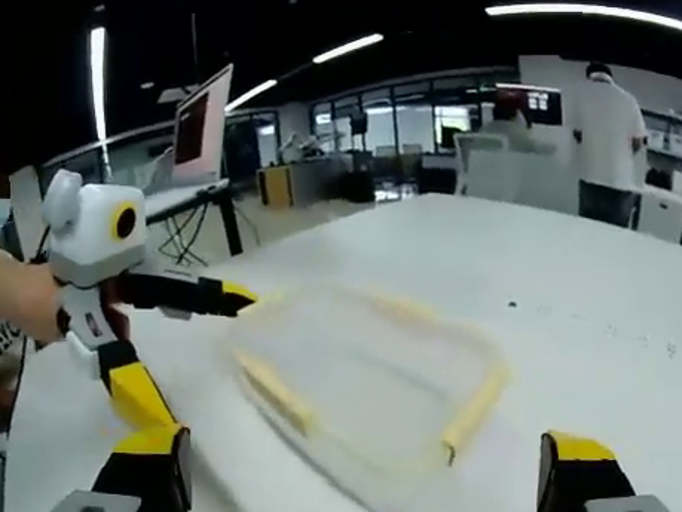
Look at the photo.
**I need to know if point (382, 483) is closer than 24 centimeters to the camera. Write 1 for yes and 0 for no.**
1

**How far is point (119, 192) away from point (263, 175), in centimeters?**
545.8 centimeters

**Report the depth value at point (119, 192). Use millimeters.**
180 millimeters

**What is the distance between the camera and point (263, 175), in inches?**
209.6 inches

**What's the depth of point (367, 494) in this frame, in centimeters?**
14.5 centimeters

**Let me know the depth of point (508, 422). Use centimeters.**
17.6 centimeters

